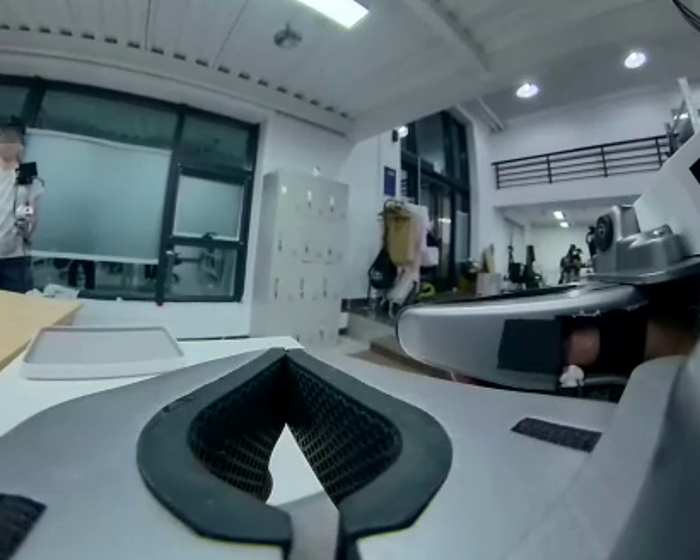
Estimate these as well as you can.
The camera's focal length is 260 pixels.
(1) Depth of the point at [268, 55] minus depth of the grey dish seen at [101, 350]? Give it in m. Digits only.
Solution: 1.28
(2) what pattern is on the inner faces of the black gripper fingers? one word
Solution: Mesh
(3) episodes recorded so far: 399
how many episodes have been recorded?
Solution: 399 episodes have been recorded so far.
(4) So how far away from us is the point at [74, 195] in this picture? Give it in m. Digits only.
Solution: 1.47
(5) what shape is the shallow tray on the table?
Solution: It's a rectangle with rounded corners.
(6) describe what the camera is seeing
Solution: A wide-angle indoor view over a grey and black gripper, with a shallow tray on a white table, pale lockers, dark-framed windows and a person standing at the left.
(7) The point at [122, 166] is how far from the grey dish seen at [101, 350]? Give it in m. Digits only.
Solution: 2.42
